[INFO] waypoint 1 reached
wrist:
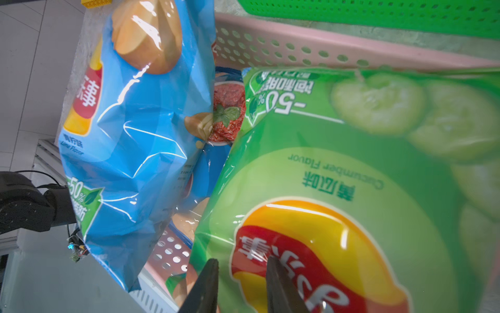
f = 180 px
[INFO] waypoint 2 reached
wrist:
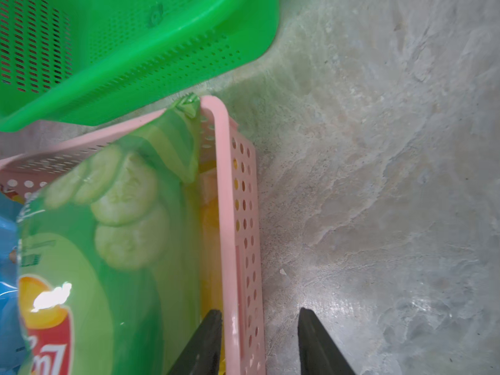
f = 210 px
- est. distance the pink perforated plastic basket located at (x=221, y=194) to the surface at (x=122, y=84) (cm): 16.3
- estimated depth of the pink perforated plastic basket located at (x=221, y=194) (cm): 12.8
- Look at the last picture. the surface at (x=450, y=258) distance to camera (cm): 14.3
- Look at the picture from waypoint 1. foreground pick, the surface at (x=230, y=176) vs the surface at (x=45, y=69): surface at (x=230, y=176)
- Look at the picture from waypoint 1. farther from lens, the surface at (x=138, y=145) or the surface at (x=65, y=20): surface at (x=65, y=20)
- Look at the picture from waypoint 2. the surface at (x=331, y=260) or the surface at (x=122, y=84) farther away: surface at (x=122, y=84)
